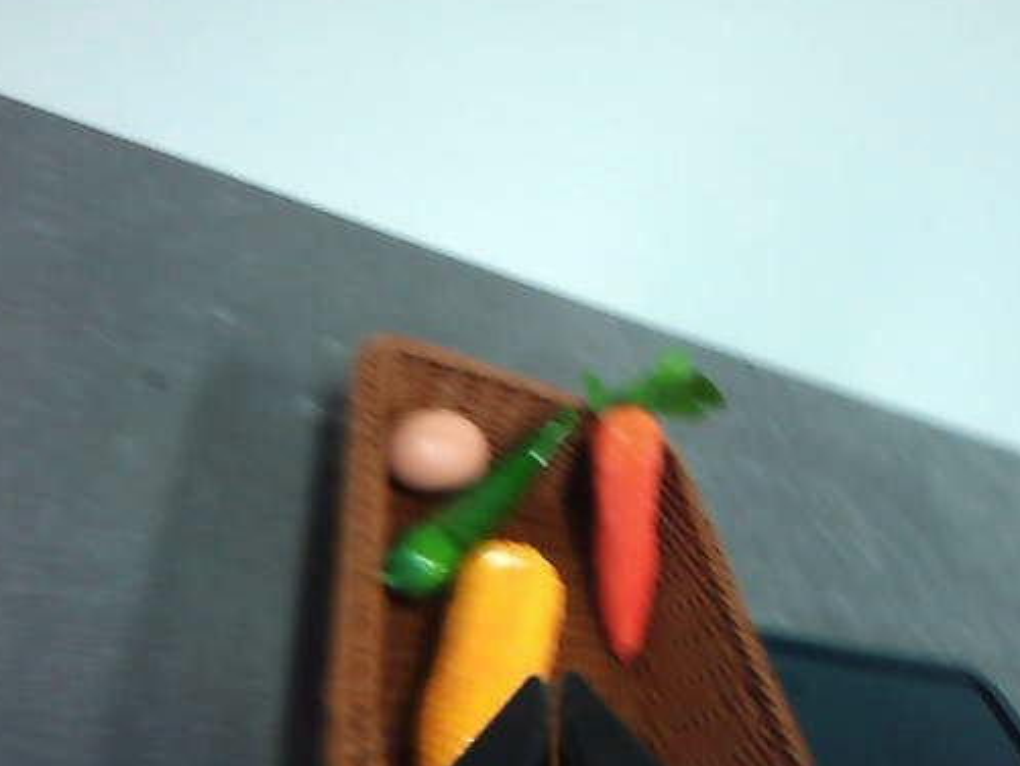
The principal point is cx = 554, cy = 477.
Query: Please provide the camera-relative position of the carrot as an (x, y, z) triple in mm, using the convention x right, y down, z forward.
Result: [37, 23, 480]
Query: camera frame is x right, y down, z forward. where is the corn, in mm?
Result: [-27, 67, 356]
